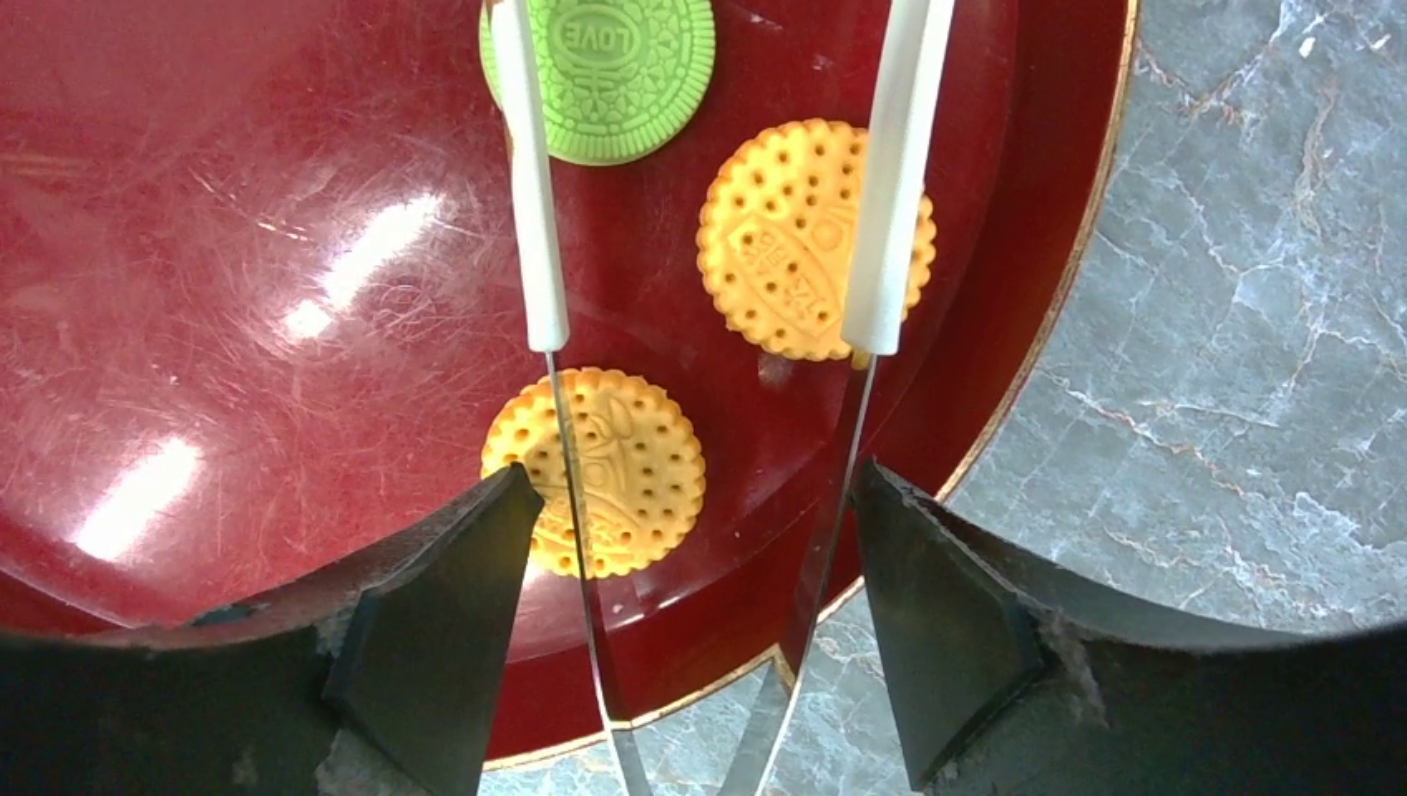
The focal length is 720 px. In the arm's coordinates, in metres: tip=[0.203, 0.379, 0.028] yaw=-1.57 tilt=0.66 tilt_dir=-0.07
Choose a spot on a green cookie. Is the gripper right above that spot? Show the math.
Green cookie: at (623, 48)
Where the gripper would land: (692, 480)
Error right in the image ≈ -0.013 m
Error up in the image ≈ 0.084 m
Image right, in the arm's axes = (cos(yaw), sin(yaw)) = (cos(-1.57), sin(-1.57)) = (0.001, -1.000)
Image up, in the arm's axes = (-sin(yaw), cos(yaw)) = (1.000, 0.001)
Move = error right * image right + error up * image up = -0.013 * (0.001, -1.000) + 0.084 * (1.000, 0.001) = (0.084, 0.013) m
New position = tip + move = (0.203, 0.379) + (0.084, 0.013) = (0.287, 0.392) m
Distance to move = sqrt(0.084^2 + 0.013^2) = 0.085 m
Lined up (within 0.02 m)? 0.085 >= 0.02, so no
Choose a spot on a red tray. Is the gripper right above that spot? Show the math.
Red tray: at (251, 405)
Where the gripper would land: (692, 480)
Error right in the image ≈ -0.097 m
Error up in the image ≈ 0.012 m
Image right, in the arm's axes = (cos(yaw), sin(yaw)) = (cos(-1.57), sin(-1.57)) = (0.001, -1.000)
Image up, in the arm's axes = (-sin(yaw), cos(yaw)) = (1.000, 0.001)
Move = error right * image right + error up * image up = -0.097 * (0.001, -1.000) + 0.012 * (1.000, 0.001) = (0.012, 0.097) m
New position = tip + move = (0.203, 0.379) + (0.012, 0.097) = (0.215, 0.476) m
Distance to move = sqrt(0.012^2 + 0.097^2) = 0.098 m
Lined up (within 0.02 m)? 0.098 >= 0.02, so no
